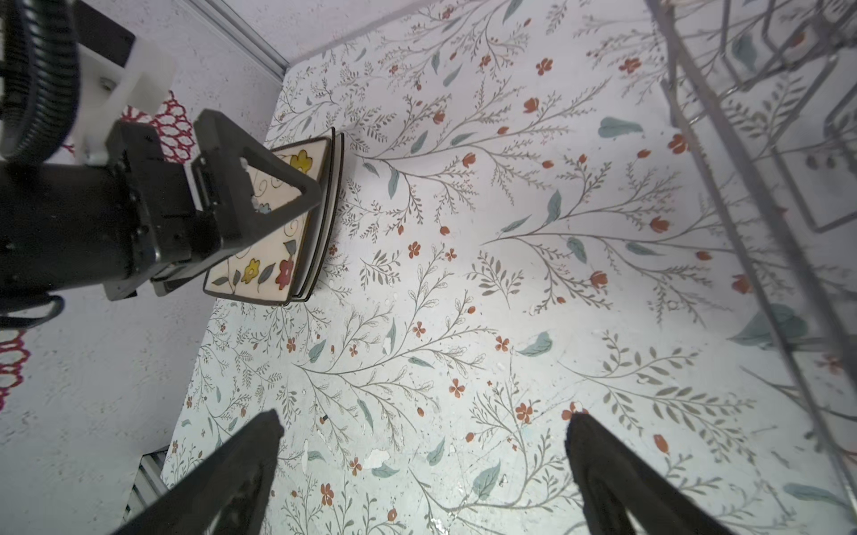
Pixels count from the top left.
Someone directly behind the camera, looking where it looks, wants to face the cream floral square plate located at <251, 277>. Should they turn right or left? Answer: left
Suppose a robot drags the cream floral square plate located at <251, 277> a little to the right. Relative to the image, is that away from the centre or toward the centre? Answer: toward the centre
